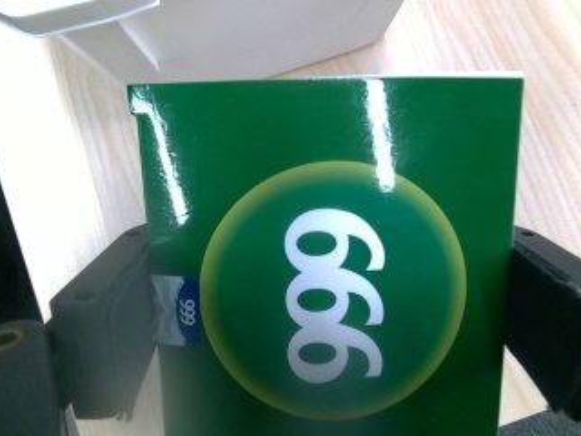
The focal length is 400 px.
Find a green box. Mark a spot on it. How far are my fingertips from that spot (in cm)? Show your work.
Where the fingertips would meet: at (319, 240), depth ≈ 11.2 cm
Green box: at (329, 184), depth ≈ 7.6 cm
Ahead = object depth − fingertip depth = 7.6 − 11.2 = -3.6 cm
Right of the fingertips ≈ -0.1 cm
Down from the fingertips ≈ -1.3 cm
Total distance = √(ahead² + right² + down²) = √((-3.6)² + (-0.1)² + (-1.3)²) = 3.8 cm
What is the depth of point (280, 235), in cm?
7.8
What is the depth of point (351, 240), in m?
0.08
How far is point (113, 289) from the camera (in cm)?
6.9
